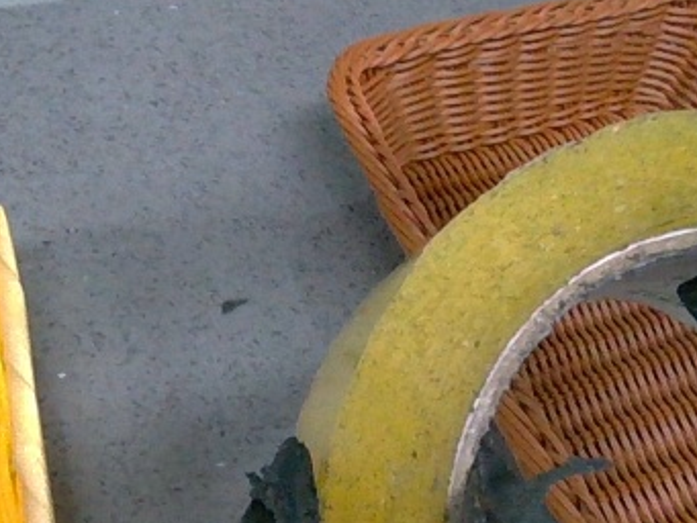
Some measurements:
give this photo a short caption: yellow ring held over a woven basket
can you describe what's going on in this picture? a big yellow ring, which looks like a roll of tape, is held up close to the camera by dark, ragged-looking gripper tips. behind it is a brown woven basket on a speckled grey surface. the edge of something yellow and orange pokes in at the left.
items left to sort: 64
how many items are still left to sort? 64 items
Who's closer to the camera, the spot at pixel [166, 5] or the spot at pixel [648, 287]? spot at pixel [648, 287]
70cm — is the point at [548, 64] closer than that to the camera? Reply YES or NO. YES
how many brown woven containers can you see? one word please one
